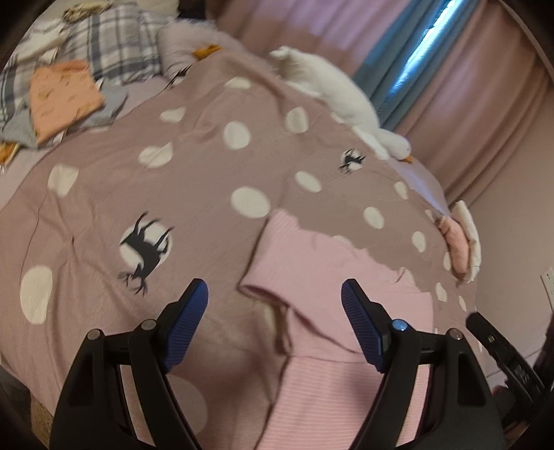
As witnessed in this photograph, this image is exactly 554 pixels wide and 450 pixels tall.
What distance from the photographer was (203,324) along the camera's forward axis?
19.9cm

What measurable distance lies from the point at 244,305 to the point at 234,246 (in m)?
0.08

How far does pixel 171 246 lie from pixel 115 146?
0.24m

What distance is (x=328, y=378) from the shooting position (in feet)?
0.69

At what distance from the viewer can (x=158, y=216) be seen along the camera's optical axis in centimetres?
25.6

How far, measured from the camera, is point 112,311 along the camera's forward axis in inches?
6.05

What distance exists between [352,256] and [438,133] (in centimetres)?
129.0

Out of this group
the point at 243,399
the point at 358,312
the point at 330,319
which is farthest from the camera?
the point at 330,319

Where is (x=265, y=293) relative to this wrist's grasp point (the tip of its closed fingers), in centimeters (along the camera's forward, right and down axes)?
(12.2, -1.5, 4.7)

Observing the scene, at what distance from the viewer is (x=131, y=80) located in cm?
43.7

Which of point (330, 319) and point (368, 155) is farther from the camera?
point (368, 155)

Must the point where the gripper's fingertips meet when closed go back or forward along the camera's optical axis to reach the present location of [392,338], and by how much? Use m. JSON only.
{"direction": "back", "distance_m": 0.065}

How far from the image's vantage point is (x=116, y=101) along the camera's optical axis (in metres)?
0.32

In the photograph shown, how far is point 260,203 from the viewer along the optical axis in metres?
0.37

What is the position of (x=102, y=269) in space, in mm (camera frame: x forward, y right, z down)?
(173, -195, 47)

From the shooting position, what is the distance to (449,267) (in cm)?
58.3

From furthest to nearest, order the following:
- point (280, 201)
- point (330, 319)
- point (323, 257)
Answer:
point (280, 201) > point (323, 257) > point (330, 319)

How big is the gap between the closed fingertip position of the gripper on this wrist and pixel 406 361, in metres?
0.09

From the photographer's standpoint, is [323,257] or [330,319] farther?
[323,257]

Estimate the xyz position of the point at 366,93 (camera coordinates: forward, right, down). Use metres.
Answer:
(1.017, 0.535, -0.804)

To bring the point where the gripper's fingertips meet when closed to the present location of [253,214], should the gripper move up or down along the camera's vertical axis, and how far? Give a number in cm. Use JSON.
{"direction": "up", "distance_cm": 5.4}

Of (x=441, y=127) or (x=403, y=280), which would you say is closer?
(x=403, y=280)

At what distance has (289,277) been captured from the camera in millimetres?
264

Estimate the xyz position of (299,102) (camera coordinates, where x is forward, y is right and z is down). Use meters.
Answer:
(0.501, 0.058, -0.332)

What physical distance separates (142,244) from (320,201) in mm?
360

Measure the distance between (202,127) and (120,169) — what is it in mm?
196

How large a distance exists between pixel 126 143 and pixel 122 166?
7.5cm
